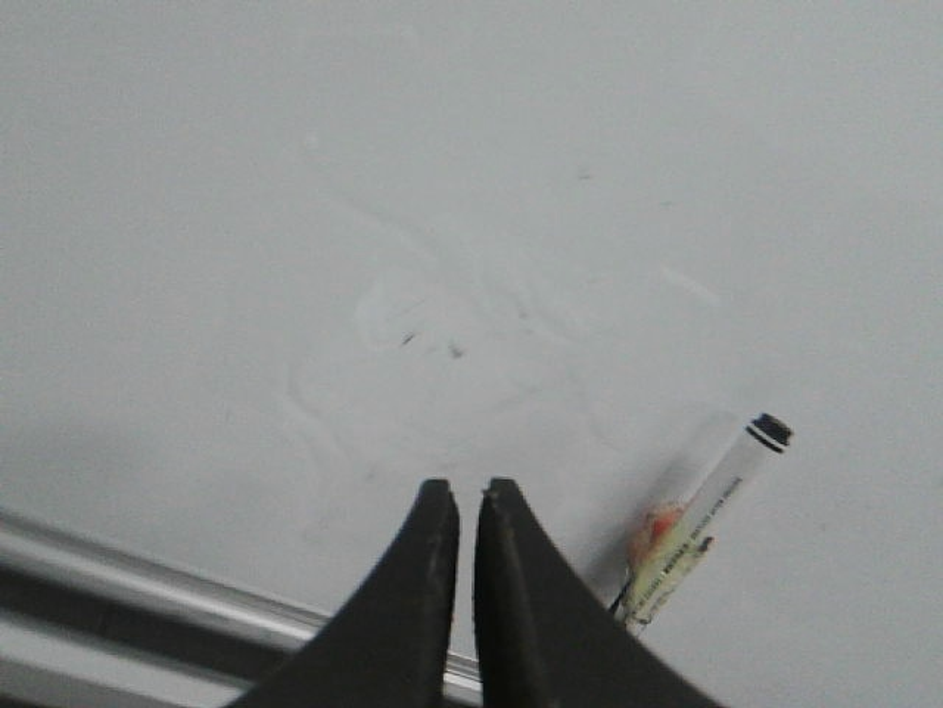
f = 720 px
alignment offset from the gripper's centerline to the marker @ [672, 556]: right by 8 centimetres, down by 11 centimetres
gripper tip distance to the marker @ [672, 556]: 19 centimetres
